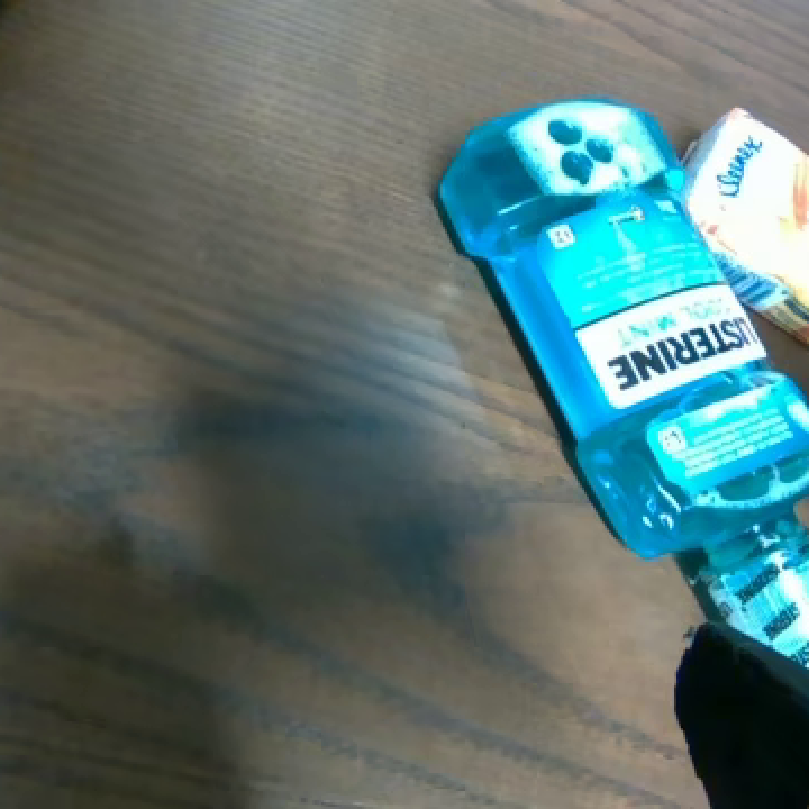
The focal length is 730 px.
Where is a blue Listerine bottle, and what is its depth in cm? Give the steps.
Pixel: (704, 446)
Edge pixels: (576, 446), (760, 346)
Apparent size = sqrt((760 - 576)**2 + (446 - 346)**2) = 209 px
Physical size ~ 5.6 cm
Depth = focal length * physical size / apparent size = 730 * 5.6 / 209 = 19.6 cm
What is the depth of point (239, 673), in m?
0.179
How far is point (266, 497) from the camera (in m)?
0.196
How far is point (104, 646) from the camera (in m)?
0.175
